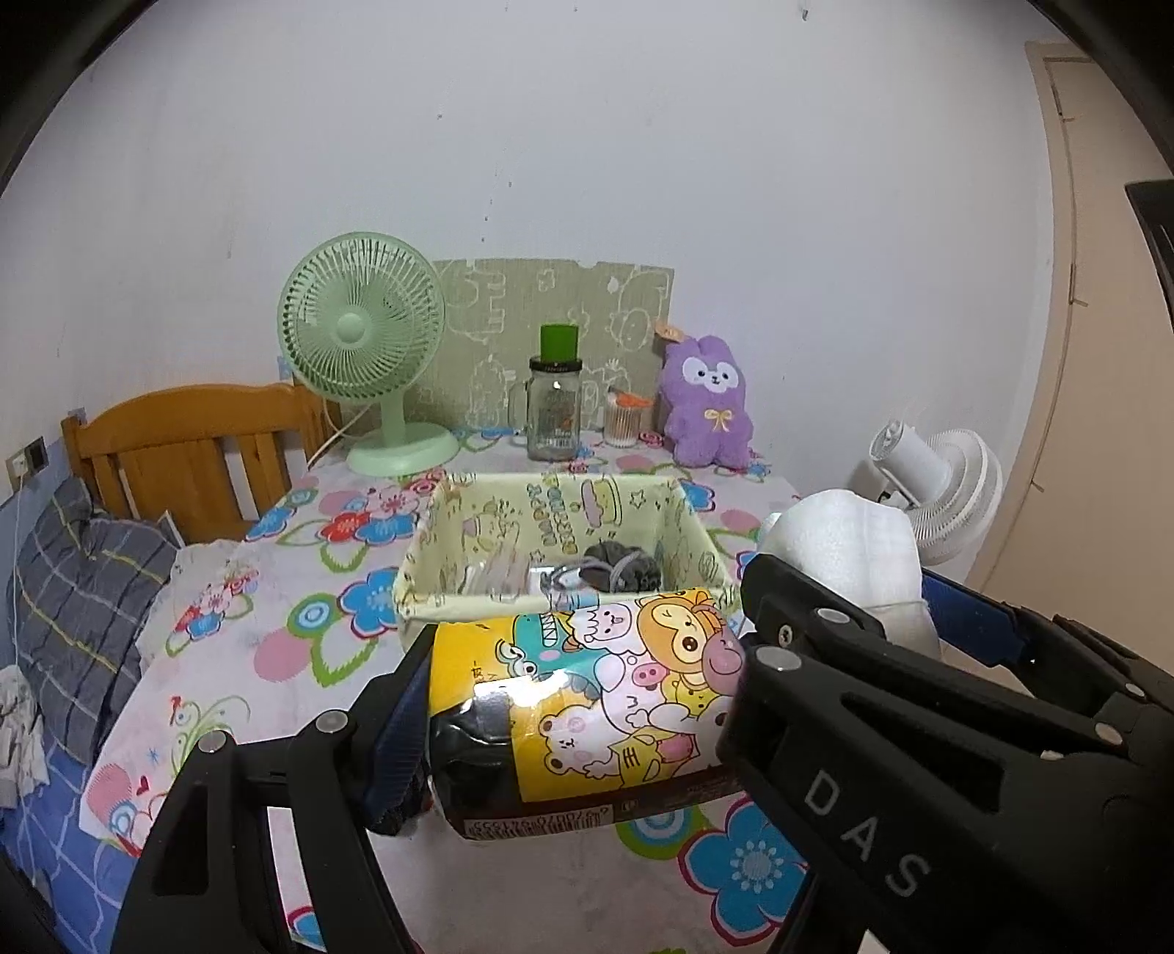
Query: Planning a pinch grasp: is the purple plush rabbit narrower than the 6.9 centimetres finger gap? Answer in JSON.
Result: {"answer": false}
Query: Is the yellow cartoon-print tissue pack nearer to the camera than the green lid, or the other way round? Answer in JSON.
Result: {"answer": "yellow cartoon-print tissue pack"}
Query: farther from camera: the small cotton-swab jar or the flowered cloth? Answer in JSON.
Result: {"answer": "small cotton-swab jar"}
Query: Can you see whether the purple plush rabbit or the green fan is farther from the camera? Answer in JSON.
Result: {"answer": "purple plush rabbit"}
